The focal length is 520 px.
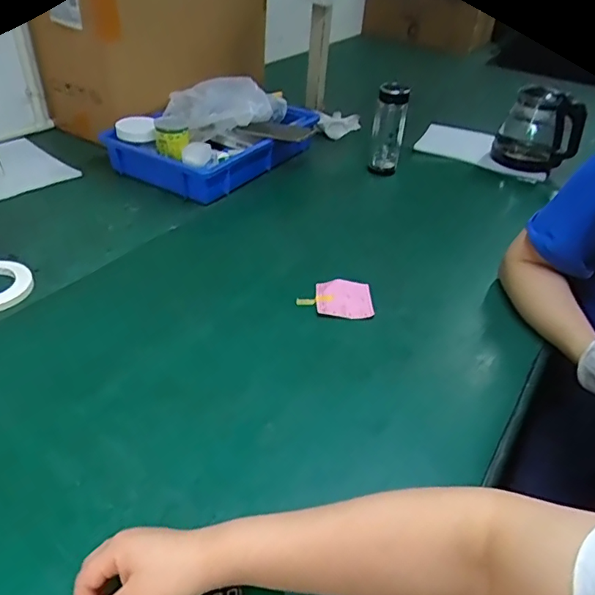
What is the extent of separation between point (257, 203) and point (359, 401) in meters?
0.570

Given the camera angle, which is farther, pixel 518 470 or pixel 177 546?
pixel 518 470

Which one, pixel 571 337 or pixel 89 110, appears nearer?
pixel 571 337

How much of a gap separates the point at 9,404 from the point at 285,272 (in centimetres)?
42.5

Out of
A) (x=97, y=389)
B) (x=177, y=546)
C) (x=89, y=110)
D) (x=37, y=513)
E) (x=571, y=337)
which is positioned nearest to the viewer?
(x=177, y=546)

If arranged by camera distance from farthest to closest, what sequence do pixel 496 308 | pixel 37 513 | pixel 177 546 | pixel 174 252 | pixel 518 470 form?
pixel 518 470, pixel 174 252, pixel 496 308, pixel 37 513, pixel 177 546

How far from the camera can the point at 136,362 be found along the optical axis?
0.664 m

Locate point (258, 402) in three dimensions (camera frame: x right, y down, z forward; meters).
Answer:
(-0.047, 0.127, 0.629)

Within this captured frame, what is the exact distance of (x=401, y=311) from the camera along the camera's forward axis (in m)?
0.791

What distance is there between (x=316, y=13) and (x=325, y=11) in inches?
1.05

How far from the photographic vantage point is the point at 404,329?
2.459 feet

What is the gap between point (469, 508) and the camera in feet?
1.240

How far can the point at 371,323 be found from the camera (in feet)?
2.489

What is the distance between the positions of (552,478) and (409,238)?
52.1cm

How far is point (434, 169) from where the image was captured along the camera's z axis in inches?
47.08

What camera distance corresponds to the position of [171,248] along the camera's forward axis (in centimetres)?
89.4

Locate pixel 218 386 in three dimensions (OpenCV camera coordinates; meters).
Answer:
(-0.097, 0.109, 0.640)

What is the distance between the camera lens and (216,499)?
0.526 m

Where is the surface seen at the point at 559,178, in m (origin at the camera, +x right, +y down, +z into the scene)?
(0.622, -0.283, 1.239)

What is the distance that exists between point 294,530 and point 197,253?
58.5 cm

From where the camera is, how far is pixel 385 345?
72.6cm

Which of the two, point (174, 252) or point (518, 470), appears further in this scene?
point (518, 470)

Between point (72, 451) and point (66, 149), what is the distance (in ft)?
2.989
